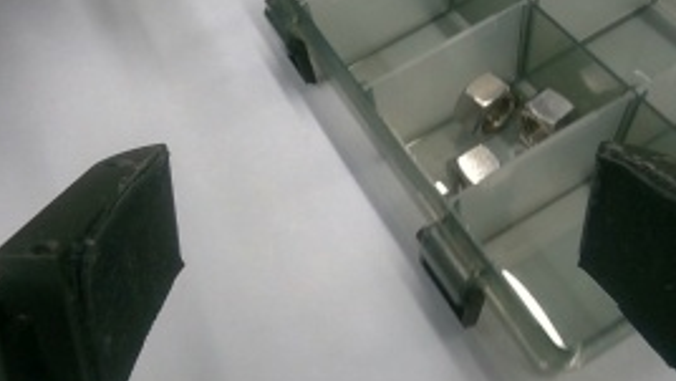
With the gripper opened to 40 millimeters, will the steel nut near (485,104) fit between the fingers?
yes
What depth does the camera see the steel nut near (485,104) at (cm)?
18.8
